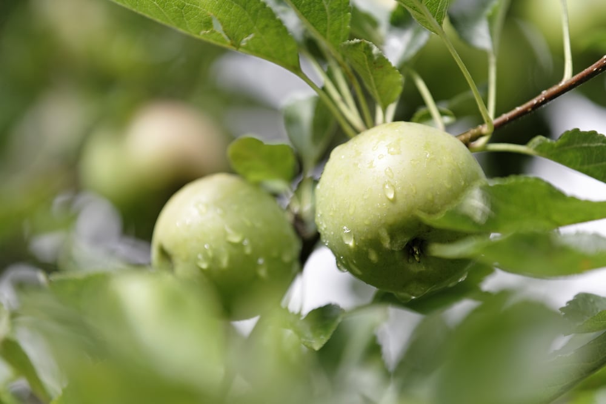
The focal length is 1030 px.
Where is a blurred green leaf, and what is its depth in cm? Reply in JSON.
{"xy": [443, 294], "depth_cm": 43.1}
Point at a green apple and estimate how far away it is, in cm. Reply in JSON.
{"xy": [392, 205], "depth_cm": 35.6}
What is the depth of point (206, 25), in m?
0.389
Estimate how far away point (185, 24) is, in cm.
39.1
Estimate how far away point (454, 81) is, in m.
0.597
